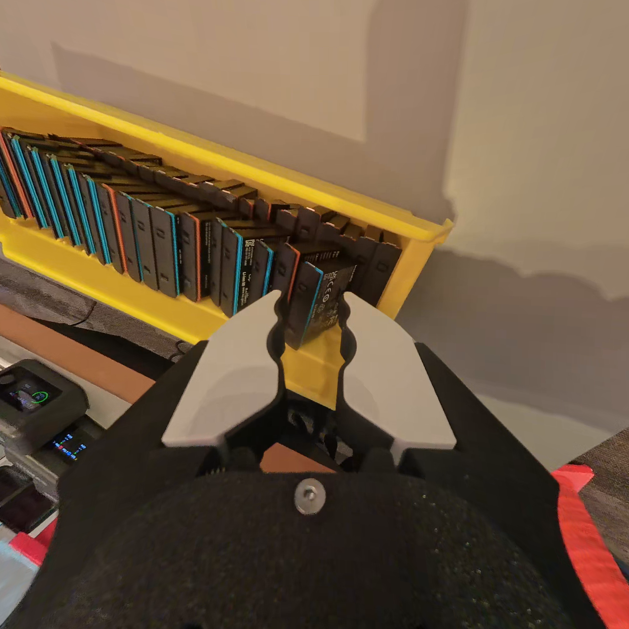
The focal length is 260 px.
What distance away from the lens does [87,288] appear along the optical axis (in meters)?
0.169

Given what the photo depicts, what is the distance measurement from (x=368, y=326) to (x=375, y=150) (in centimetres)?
13.0

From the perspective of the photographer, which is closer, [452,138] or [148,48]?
[452,138]

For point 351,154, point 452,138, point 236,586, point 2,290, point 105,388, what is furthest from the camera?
point 2,290

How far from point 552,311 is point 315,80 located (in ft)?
0.707

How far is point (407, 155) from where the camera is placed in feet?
0.541

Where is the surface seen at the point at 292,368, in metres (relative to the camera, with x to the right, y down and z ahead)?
(-0.013, 0.032, 0.157)

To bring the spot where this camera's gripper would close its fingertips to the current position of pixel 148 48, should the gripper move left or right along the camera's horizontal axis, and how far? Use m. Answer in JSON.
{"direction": "left", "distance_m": 0.113}

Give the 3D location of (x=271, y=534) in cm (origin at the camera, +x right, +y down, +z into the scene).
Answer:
(-0.7, 3.7, 4.4)

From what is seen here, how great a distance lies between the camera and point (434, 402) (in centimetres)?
7.2

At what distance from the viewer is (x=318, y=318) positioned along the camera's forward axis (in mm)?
159

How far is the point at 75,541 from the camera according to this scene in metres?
0.046

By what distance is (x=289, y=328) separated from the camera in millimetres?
161

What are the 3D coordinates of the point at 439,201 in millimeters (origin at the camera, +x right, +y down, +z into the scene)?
(81, -73, 171)

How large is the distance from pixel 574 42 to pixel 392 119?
0.270 ft

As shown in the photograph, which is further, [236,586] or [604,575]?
[604,575]

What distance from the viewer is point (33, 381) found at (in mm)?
260

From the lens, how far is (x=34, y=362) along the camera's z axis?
0.899 ft

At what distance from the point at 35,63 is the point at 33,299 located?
7.350ft

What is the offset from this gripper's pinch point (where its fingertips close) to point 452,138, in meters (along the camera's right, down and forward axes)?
(0.082, -0.093, 0.010)

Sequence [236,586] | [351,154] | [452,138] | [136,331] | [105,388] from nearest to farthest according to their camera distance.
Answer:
[236,586] < [452,138] < [351,154] < [105,388] < [136,331]

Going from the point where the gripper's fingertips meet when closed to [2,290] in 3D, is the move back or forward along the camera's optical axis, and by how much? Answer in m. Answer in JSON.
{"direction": "forward", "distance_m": 1.670}

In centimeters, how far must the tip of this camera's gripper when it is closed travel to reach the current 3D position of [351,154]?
10.4

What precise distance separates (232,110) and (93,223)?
0.119 meters

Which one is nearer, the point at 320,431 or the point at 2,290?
the point at 320,431

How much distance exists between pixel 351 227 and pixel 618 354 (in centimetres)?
20.3

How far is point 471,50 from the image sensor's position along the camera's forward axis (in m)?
0.134
